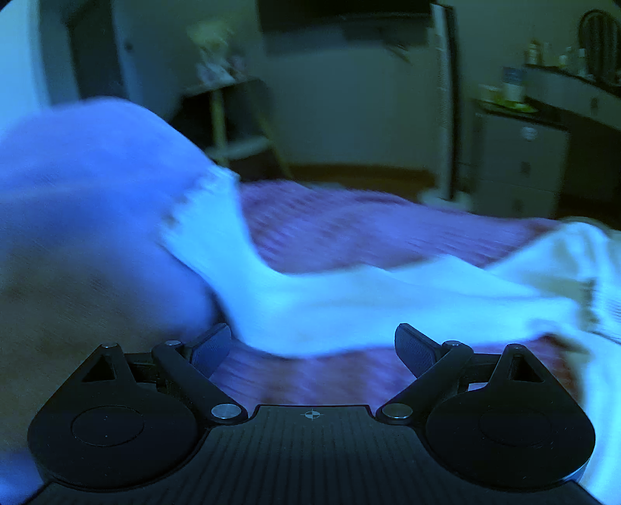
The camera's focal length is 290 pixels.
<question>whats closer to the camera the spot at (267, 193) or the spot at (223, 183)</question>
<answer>spot at (223, 183)</answer>
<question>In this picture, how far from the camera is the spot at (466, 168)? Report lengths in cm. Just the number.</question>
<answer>122.7</answer>
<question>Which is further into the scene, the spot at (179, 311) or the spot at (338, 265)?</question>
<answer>spot at (338, 265)</answer>
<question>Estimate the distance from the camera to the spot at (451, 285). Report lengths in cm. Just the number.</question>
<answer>22.9</answer>
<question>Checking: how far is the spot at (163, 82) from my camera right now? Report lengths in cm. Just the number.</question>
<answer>160.0</answer>
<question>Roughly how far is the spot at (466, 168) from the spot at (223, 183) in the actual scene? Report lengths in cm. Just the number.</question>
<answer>135.8</answer>
